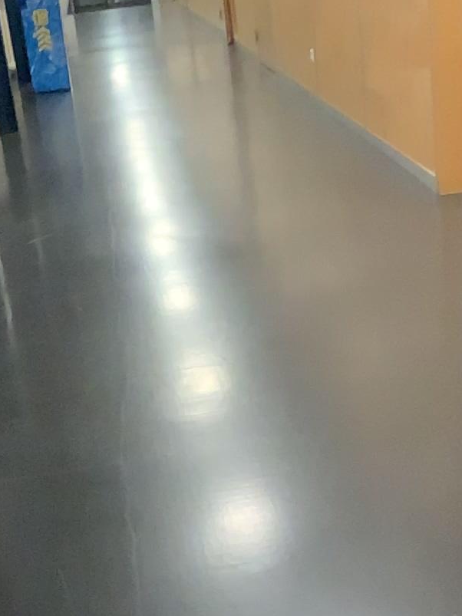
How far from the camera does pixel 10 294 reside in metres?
4.93

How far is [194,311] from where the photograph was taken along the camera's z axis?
4558 millimetres

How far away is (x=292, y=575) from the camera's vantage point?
2688mm

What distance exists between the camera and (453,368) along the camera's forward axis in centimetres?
379

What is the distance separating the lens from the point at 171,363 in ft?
13.3

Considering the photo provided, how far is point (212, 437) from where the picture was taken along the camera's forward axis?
3.45m

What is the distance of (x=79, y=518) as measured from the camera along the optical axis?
10.0 ft

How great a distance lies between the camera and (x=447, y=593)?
2563 millimetres
